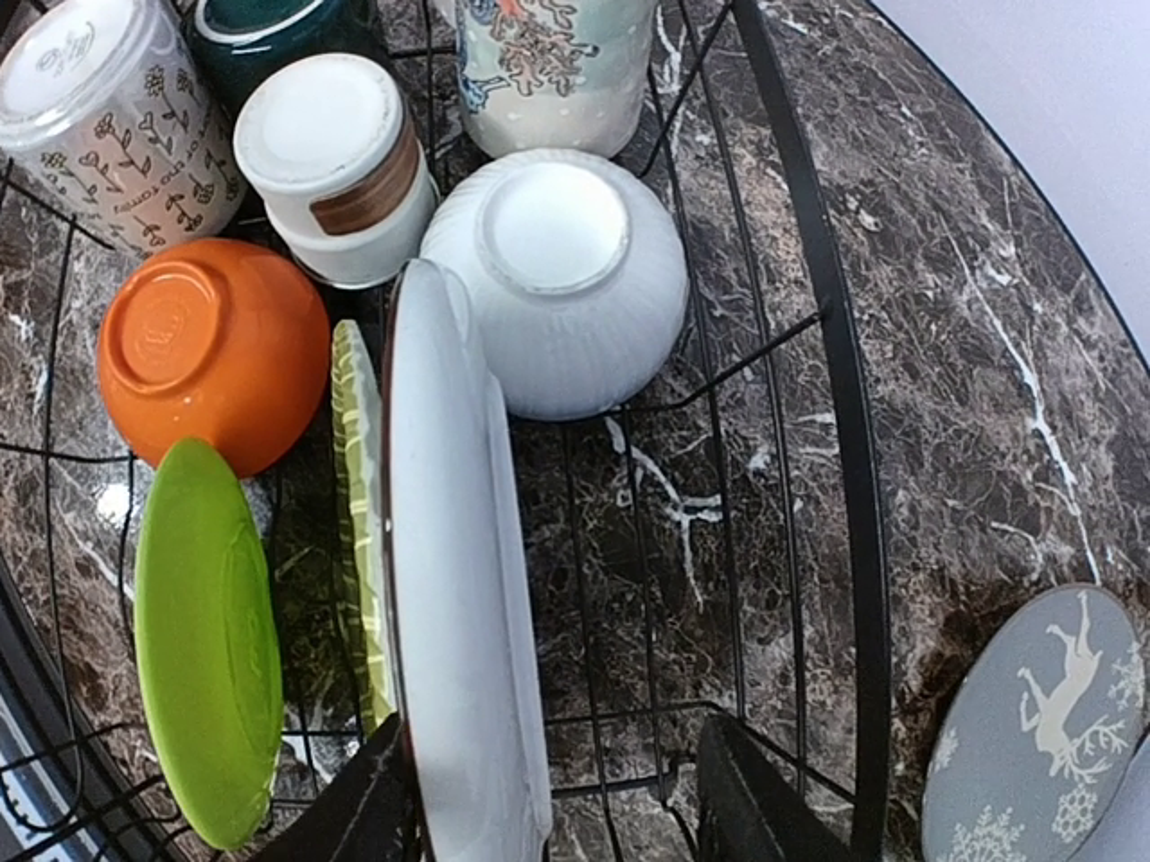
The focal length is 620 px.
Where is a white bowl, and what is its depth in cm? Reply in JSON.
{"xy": [565, 250], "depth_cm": 20.6}
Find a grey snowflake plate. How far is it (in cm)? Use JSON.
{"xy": [1044, 722], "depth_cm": 27.2}
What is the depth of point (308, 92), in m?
0.19
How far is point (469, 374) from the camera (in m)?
0.11
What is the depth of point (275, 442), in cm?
24.3
